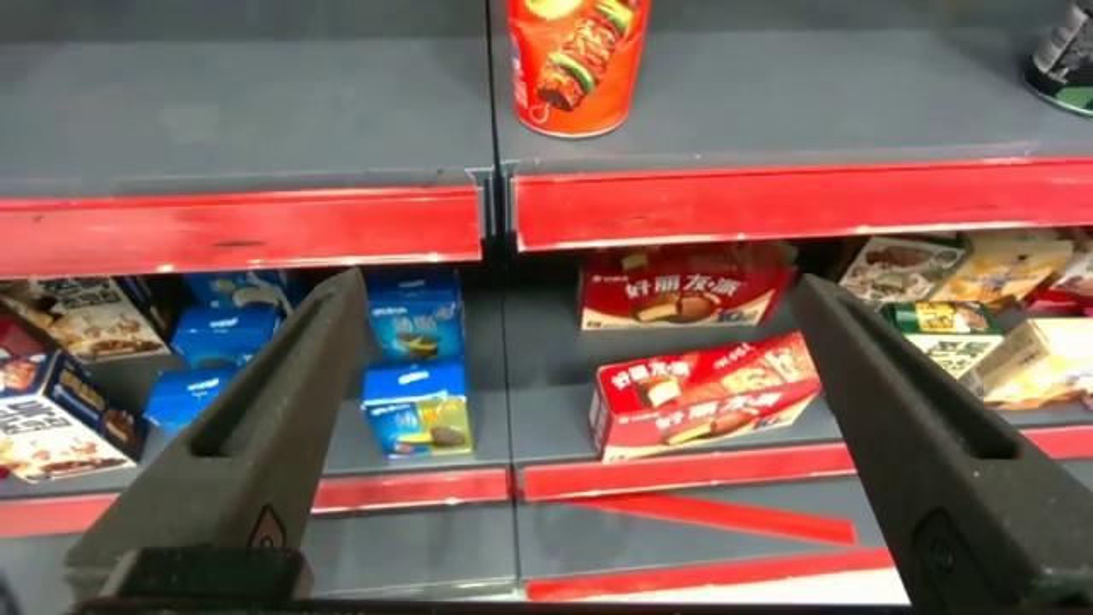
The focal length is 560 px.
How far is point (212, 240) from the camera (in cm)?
29.4
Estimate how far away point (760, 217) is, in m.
0.314
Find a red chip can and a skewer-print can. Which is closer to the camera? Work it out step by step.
Red chip can: at (578, 36), depth: about 27.2 cm
Skewer-print can: at (1061, 62), depth: about 33.2 cm
Depths: 27.2 < 33.2
Closer to the camera: red chip can
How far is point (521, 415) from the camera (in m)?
0.650
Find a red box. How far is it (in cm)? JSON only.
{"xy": [677, 400], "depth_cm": 54.9}
